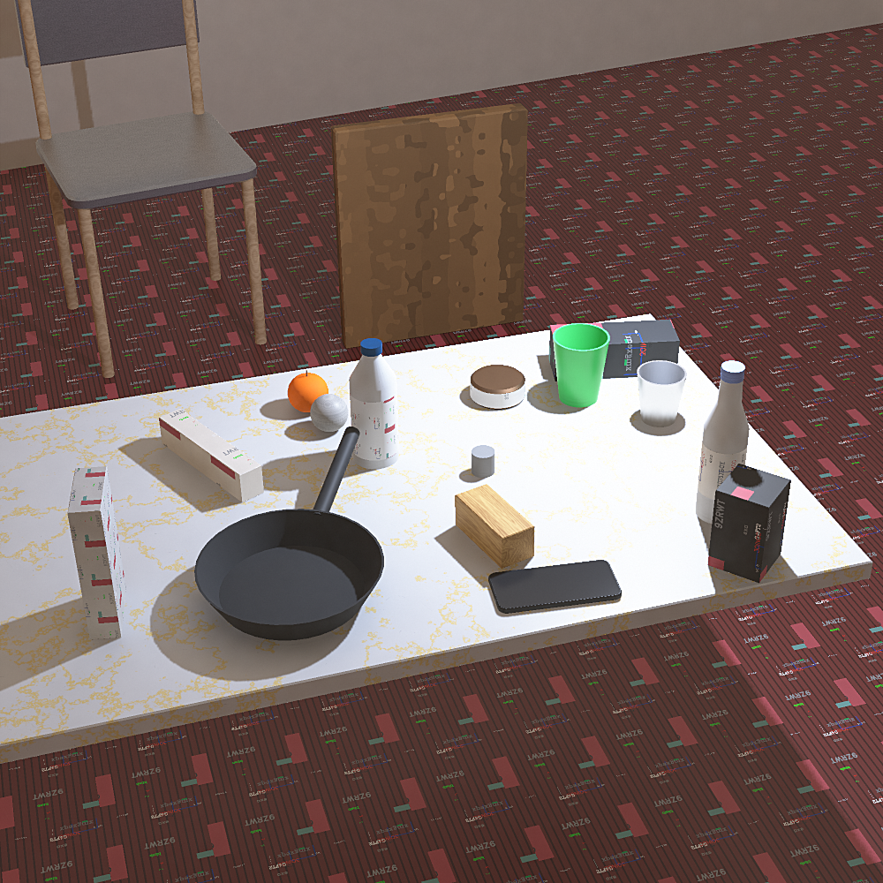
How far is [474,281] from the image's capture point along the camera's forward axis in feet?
12.123

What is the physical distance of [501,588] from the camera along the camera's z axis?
193.1 cm

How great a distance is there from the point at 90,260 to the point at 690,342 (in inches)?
56.77

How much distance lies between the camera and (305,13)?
4.791 metres

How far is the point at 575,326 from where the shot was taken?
2.313 metres

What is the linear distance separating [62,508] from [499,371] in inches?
27.12

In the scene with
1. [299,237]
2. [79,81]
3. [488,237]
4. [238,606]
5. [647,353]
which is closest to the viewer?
[238,606]

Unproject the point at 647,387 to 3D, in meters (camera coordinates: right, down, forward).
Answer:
(0.303, -0.080, 2.223)

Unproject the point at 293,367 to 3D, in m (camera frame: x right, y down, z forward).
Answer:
(-0.354, -0.176, 3.619)

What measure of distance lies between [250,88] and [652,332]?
2.808m

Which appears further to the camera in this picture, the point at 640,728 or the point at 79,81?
the point at 79,81

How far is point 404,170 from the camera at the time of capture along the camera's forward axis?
11.433ft

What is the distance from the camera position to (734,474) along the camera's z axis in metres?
1.943

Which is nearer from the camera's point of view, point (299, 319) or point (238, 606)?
point (238, 606)

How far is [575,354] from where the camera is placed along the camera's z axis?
2249mm

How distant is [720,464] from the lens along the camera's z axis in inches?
78.84

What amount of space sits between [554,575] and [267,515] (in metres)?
0.389
